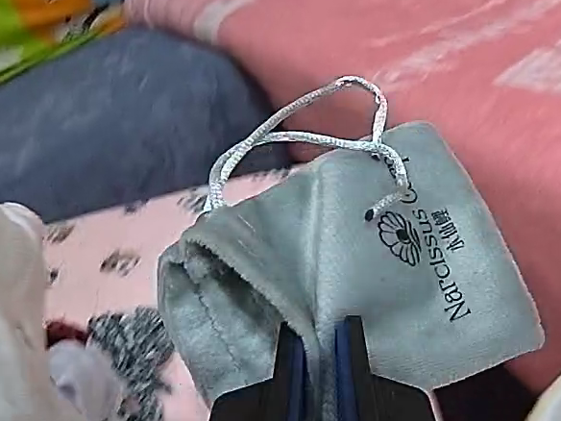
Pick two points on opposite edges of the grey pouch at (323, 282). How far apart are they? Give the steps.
True size: about 8.0 cm
Opposite edges: (188, 368), (473, 188)
Size in the image = sqrt((473 - 188)^2 + (368 - 188)^2) = 337 px
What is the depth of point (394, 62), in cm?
55.2
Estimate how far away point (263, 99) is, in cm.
81.4
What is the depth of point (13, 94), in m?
0.893
